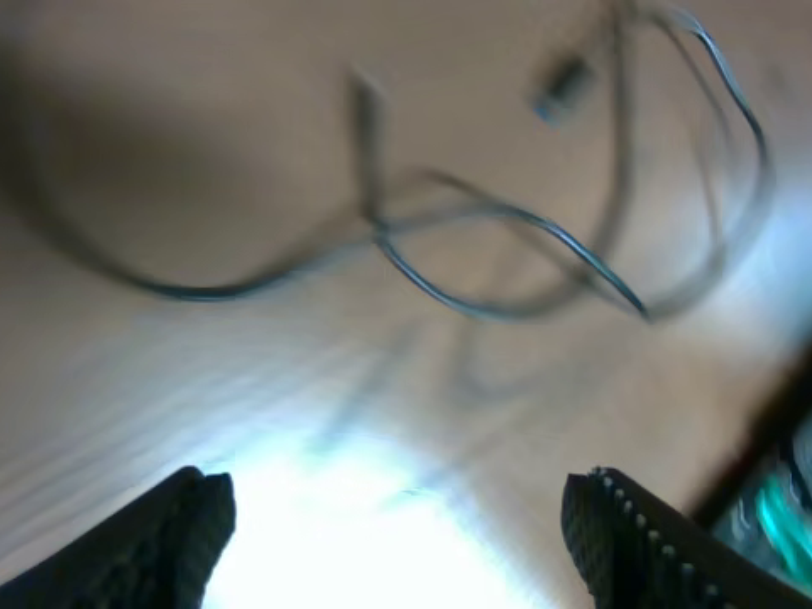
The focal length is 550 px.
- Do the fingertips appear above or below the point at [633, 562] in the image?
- The fingertips appear above the point at [633, 562] in the image.
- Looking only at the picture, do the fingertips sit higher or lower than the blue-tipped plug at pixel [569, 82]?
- The fingertips are lower in the picture.
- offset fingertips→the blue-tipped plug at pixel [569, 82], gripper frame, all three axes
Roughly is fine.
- You'd move 96mm right, 49mm up and 268mm forward.
